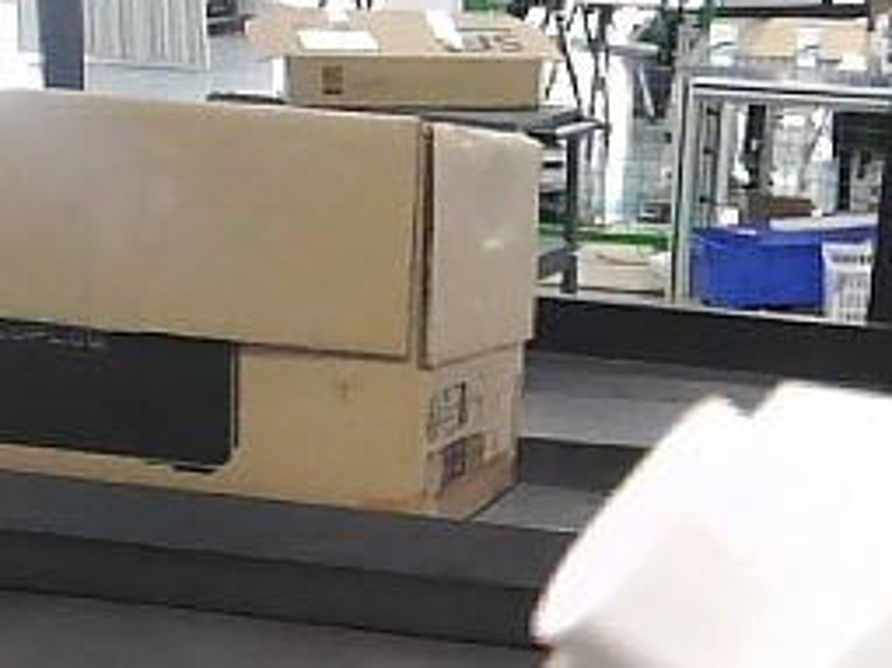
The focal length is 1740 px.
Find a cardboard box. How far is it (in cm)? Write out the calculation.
Position in the image: (222, 299)
Endpoints: (74, 472), (106, 100)
Size in pixels = √((106 − 74)² + (472 − 100)²) = 373 px
Physical size ≈ 21.5 cm
Distance = focal length × physical size ÷ size in pixels = 1740 × 21.5 ÷ 373 = 100.3 cm
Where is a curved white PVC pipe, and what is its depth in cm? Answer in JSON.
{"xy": [806, 561], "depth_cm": 8.8}
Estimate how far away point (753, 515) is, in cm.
9.2
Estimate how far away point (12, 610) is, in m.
1.017
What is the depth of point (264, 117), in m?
0.927
